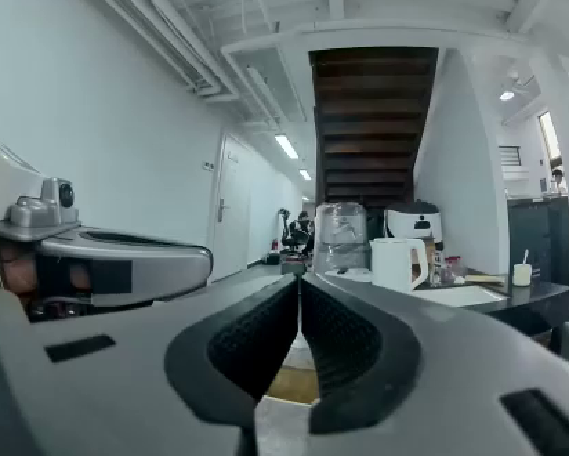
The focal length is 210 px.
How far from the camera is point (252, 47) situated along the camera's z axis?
1377 millimetres

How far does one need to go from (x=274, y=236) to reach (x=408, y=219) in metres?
3.277

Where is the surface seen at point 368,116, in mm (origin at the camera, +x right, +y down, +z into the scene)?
(972, -1259, 2072)

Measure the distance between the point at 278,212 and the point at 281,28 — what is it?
3.831 meters

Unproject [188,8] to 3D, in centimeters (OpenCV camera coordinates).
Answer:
(-88.2, -177.1, 109.0)

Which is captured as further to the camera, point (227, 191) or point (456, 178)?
point (227, 191)

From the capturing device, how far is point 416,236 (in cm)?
180.8

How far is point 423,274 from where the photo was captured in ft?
2.245

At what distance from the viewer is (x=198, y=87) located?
1897 mm

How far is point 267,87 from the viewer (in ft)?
6.395

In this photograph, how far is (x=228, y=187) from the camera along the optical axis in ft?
9.672

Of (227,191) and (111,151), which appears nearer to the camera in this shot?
(111,151)

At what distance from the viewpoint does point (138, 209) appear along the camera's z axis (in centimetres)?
167.7

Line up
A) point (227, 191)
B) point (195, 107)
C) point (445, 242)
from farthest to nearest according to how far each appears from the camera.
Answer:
point (227, 191), point (195, 107), point (445, 242)

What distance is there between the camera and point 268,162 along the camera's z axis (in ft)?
13.541

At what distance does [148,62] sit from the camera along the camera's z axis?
1.364 m

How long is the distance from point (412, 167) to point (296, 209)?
352.9 cm

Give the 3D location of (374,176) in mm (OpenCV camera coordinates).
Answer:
(1286, -700, 2741)

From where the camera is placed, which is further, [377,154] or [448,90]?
[377,154]

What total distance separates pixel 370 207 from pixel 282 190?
97.04 inches

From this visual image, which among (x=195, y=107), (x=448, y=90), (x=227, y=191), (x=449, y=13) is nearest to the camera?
(x=449, y=13)

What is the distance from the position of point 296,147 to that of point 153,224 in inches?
117.40

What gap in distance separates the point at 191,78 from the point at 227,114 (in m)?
0.885
